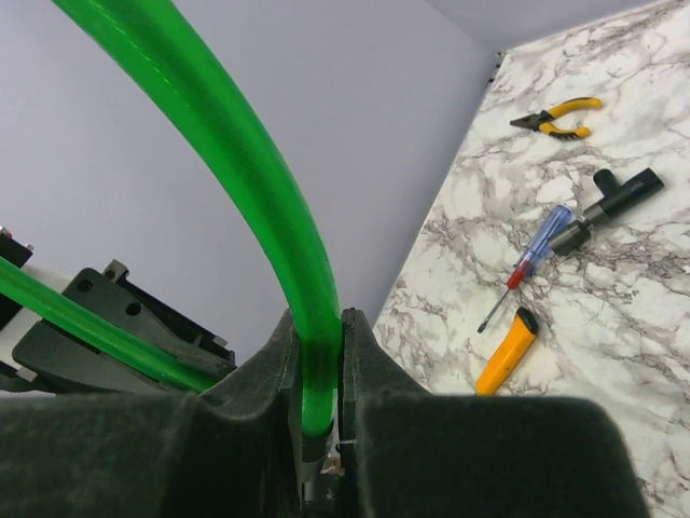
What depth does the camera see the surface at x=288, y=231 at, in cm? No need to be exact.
Looks like 9cm.
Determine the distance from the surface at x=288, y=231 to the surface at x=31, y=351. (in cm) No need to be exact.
Best guess: 20cm.
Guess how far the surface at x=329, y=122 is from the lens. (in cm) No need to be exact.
Close to 76cm.
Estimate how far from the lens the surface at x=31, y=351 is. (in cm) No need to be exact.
Around 22cm.
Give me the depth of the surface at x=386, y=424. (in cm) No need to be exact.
Roughly 3cm.
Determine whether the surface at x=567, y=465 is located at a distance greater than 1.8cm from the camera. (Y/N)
Y.
